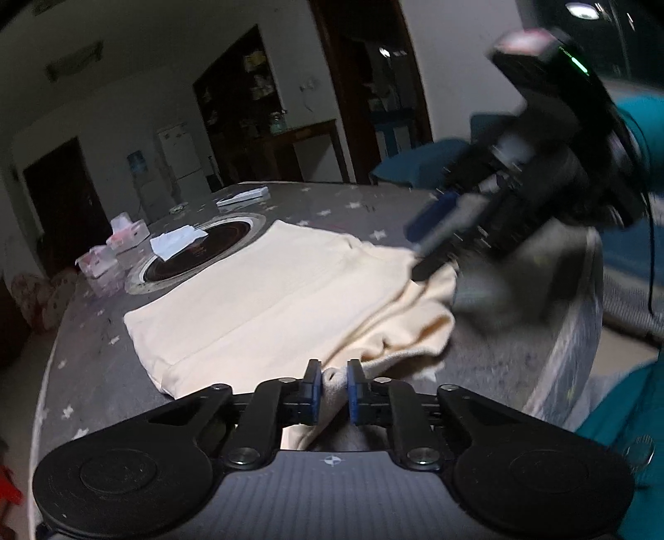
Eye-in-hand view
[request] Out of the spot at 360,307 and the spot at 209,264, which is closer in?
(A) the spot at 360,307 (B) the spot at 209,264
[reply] A
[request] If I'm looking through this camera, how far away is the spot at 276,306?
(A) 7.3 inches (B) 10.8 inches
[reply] B
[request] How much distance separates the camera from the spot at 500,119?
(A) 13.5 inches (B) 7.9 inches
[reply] B
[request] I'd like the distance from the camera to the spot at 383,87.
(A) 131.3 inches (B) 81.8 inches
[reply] A
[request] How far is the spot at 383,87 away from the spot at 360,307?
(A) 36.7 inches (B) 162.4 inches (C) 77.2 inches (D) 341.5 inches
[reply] B
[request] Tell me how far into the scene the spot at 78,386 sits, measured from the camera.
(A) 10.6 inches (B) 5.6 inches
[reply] A
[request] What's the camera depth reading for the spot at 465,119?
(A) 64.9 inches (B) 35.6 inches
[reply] A
